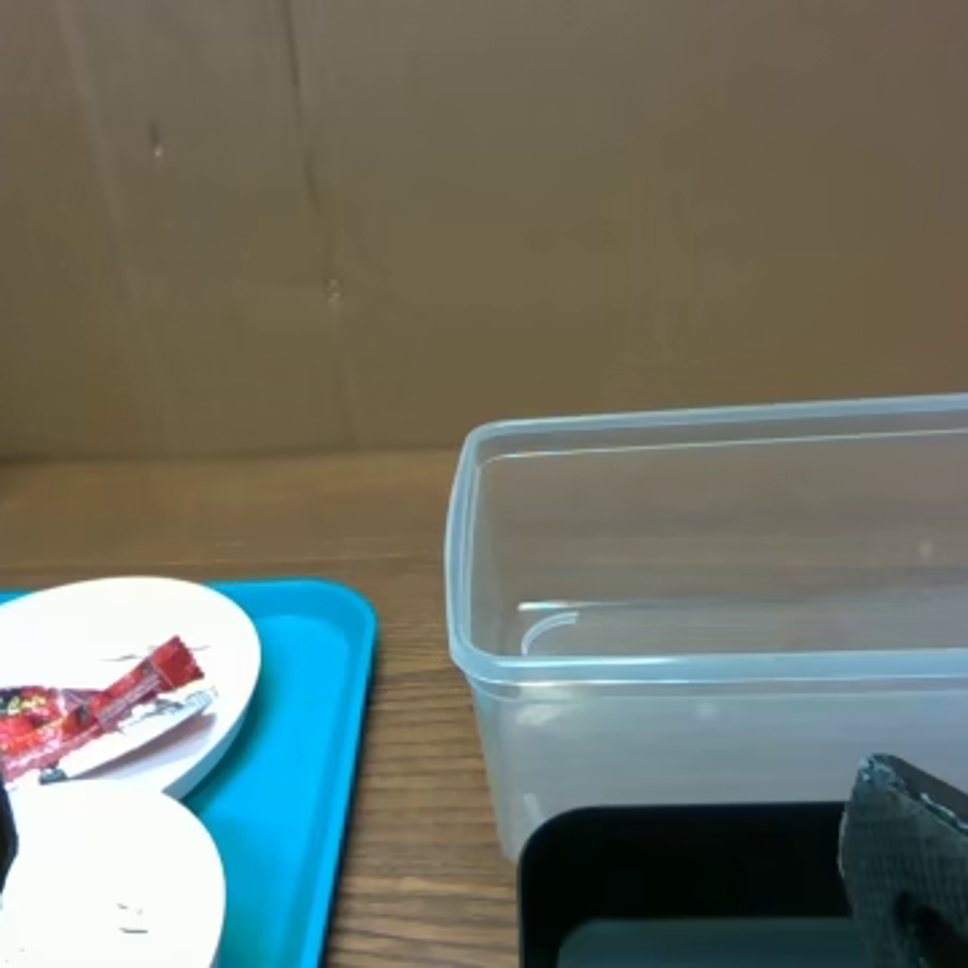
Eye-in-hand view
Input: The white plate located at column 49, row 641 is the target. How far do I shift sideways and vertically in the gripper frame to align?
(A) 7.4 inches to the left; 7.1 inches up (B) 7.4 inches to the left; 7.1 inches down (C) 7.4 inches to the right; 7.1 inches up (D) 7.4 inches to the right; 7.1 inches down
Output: B
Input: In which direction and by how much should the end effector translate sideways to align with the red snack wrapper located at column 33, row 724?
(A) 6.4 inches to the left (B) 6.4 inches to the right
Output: A
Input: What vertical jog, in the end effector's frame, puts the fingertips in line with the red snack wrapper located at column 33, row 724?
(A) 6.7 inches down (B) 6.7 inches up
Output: A
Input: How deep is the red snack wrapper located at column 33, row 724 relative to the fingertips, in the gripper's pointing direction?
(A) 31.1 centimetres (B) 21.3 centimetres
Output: B
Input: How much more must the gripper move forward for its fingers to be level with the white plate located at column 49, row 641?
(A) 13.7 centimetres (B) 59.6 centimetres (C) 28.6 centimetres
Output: C
